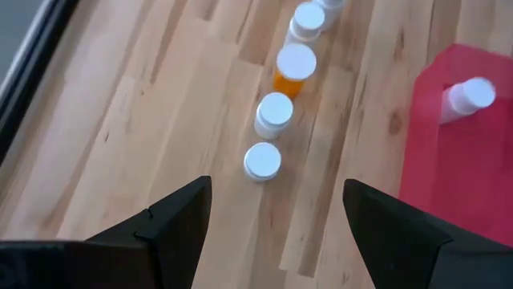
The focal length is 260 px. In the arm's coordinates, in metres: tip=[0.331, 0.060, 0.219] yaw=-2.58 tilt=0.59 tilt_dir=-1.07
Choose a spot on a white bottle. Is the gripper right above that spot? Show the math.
White bottle: pixel (469, 96)
Where the gripper would land: (260, 205)
Offset right in the picture ≈ 0.236 m
Offset up in the picture ≈ 0.117 m
Picture right, in the arm's axes = (cos(yaw), sin(yaw)) = (cos(-2.58), sin(-2.58)) = (-0.846, -0.533)
Picture up, in the arm's axes = (-sin(yaw), cos(yaw)) = (0.533, -0.846)
Move = offset right · picture right + offset up · picture up = 0.236 · (-0.846, -0.533) + 0.117 · (0.533, -0.846) = (-0.137, -0.225) m
New position = tip + move = (0.331, 0.060) + (-0.137, -0.225) = (0.194, -0.165) m
Length of the move = √((-0.137)² + (-0.225)²) = 0.263 m
Lined up (within 0.02 m)? 0.263 ≥ 0.02, so no
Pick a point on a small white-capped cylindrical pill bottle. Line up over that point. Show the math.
Small white-capped cylindrical pill bottle: pixel (262, 157)
Where the gripper would land: (260, 205)
Offset right in the picture ≈ 0.000 m
Offset up in the picture ≈ 0.045 m
Picture right, in the arm's axes = (cos(yaw), sin(yaw)) = (cos(-2.58), sin(-2.58)) = (-0.846, -0.533)
Picture up, in the arm's axes = (-sin(yaw), cos(yaw)) = (0.533, -0.846)
Move = offset right · picture right + offset up · picture up = 0.000 · (-0.846, -0.533) + 0.045 · (0.533, -0.846) = (0.024, -0.038) m
New position = tip + move = (0.331, 0.060) + (0.024, -0.038) = (0.355, 0.022) m
Length of the move = √(0.024² + (-0.038)²) = 0.045 m
Lined up already (within 0.02 m)? 0.045 ≥ 0.02, so no
